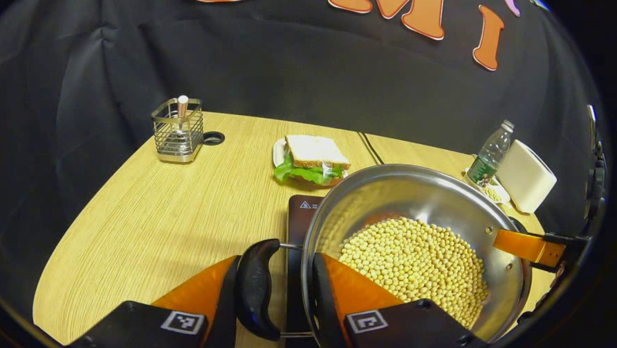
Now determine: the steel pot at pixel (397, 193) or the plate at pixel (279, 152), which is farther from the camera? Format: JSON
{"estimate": "plate"}

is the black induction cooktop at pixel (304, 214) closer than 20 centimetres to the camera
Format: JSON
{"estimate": false}

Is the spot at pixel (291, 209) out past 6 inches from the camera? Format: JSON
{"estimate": true}

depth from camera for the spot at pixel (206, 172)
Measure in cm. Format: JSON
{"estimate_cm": 34.6}

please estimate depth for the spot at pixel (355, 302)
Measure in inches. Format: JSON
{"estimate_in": 3.4}

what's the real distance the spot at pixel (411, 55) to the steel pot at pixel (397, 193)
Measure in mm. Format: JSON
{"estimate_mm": 540}

